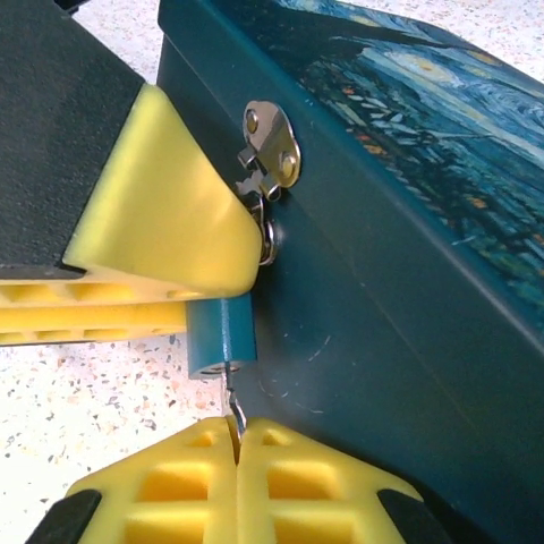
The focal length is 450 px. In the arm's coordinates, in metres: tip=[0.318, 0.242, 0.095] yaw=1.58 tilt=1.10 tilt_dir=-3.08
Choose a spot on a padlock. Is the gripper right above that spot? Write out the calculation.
Padlock: at (220, 333)
Spot straight below the gripper: (259, 507)
Error right in the picture ≈ -0.002 m
Error up in the picture ≈ 0.016 m
Picture right, in the arm's axes = (cos(yaw), sin(yaw)) = (cos(1.58), sin(1.58)) = (-0.009, 1.000)
Picture up, in the arm's axes = (-sin(yaw), cos(yaw)) = (-1.000, -0.009)
Move = error right × picture right + error up × picture up = -0.002 × (-0.009, 1.000) + 0.016 × (-1.000, -0.009) = (-0.016, -0.002) m
New position = tip + move = (0.318, 0.242) + (-0.016, -0.002) = (0.302, 0.240) m
Length of the move = √((-0.016)² + (-0.002)²) = 0.016 m
Lined up (within 0.02 m)? 0.016 < 0.02, so yes
